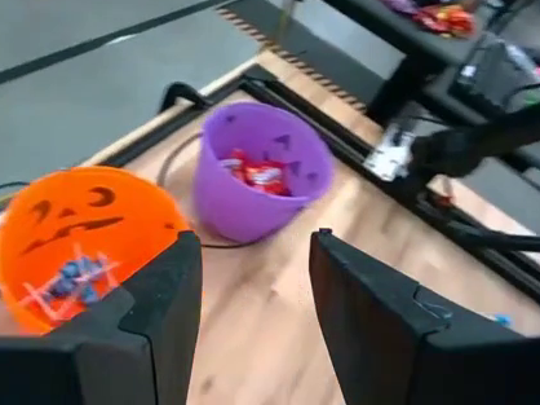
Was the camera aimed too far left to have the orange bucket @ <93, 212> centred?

no

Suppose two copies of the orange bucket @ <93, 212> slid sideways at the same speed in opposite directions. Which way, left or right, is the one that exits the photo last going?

right

